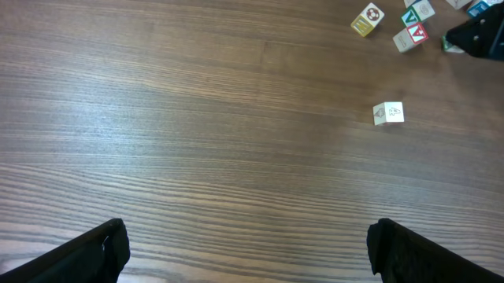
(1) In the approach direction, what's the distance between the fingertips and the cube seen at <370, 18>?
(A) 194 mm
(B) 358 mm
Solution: B
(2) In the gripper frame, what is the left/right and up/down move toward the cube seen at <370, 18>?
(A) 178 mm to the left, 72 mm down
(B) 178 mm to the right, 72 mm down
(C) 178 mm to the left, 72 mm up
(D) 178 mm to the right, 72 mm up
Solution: D
